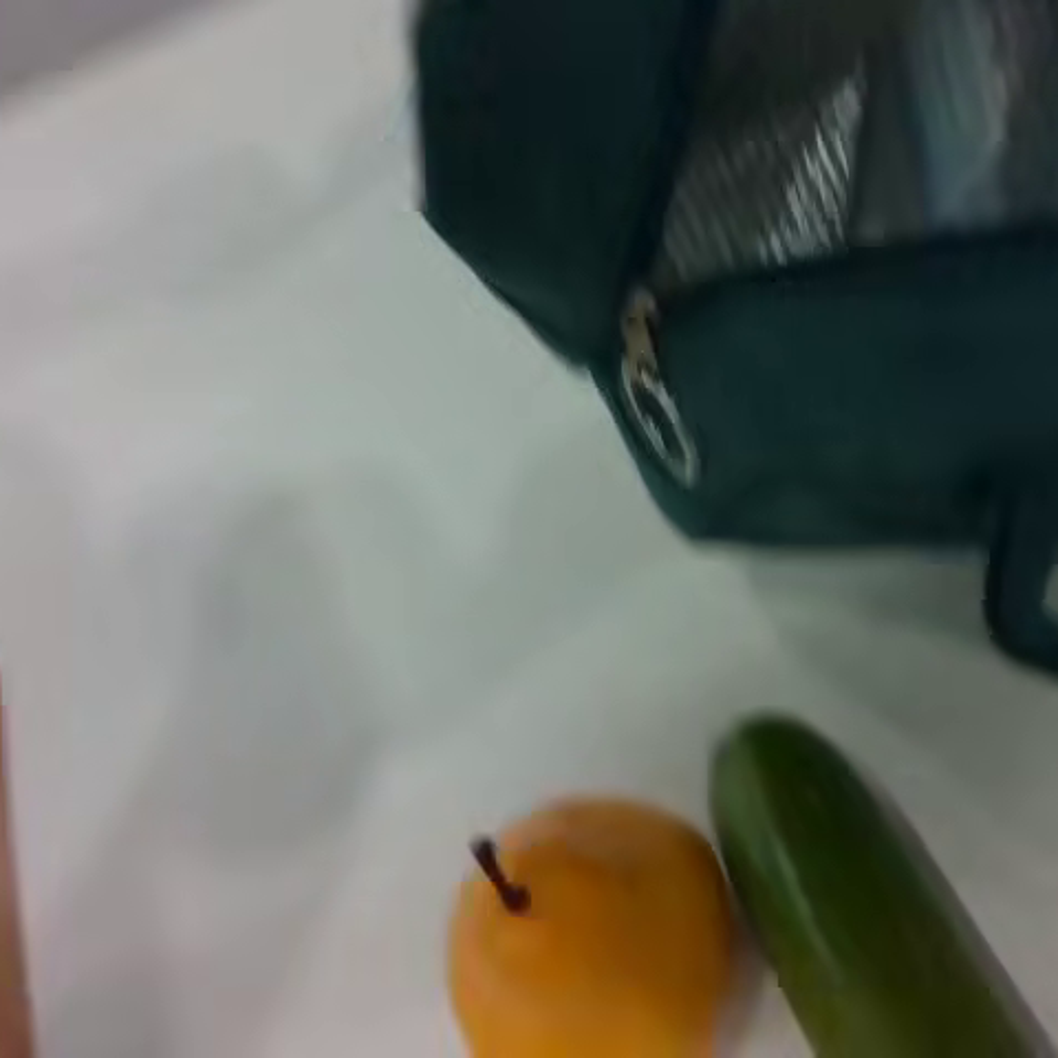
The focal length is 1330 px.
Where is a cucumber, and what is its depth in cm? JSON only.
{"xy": [858, 904], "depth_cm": 32.5}
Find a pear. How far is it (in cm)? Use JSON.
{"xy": [589, 940], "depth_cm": 30.7}
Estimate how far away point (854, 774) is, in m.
0.36
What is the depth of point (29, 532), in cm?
53.7
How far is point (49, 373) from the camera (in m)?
0.60
